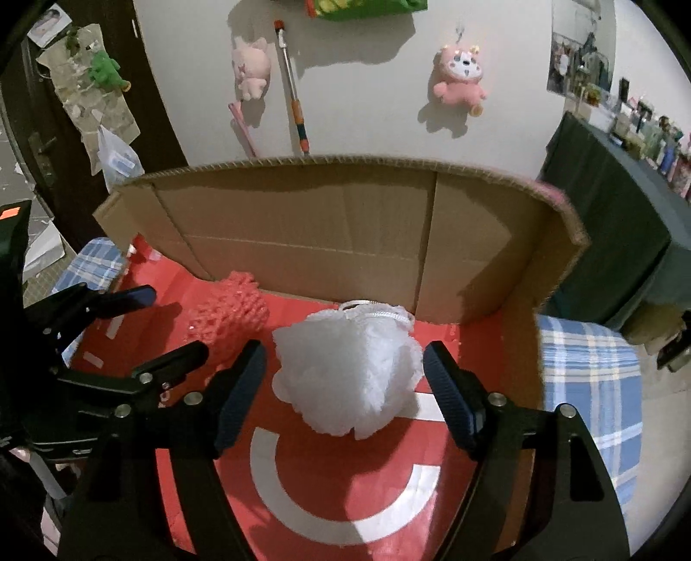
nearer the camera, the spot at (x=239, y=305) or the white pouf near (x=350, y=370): The white pouf near (x=350, y=370)
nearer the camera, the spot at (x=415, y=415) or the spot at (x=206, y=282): The spot at (x=415, y=415)
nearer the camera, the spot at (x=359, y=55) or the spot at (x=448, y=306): The spot at (x=448, y=306)
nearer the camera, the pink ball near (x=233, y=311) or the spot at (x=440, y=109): The pink ball near (x=233, y=311)
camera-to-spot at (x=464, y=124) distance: 78.9 centimeters
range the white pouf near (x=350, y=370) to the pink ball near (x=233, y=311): 10.4 centimeters
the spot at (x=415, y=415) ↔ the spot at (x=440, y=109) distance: 97.1 centimeters
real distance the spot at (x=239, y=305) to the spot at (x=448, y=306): 15.8 centimeters
